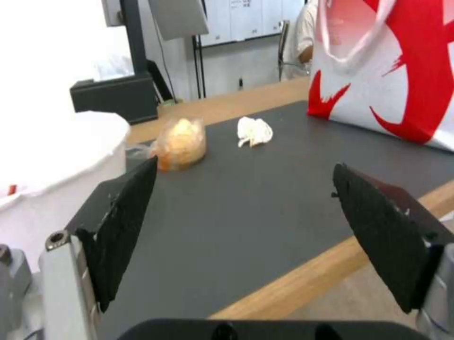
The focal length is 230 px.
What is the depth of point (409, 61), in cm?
33.9
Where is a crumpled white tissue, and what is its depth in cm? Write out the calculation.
Position in the image: (255, 131)
Opposite edges: (237, 132), (272, 130)
Size in pixels = sqrt((272 - 237)^2 + (132 - 130)^2) = 35 px
Actual size: about 7.0 cm
Distance = focal length * actual size / size in pixels = 230 * 7.0 / 35 = 46.0 cm
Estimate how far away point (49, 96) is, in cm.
66.3
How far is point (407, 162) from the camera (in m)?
0.338
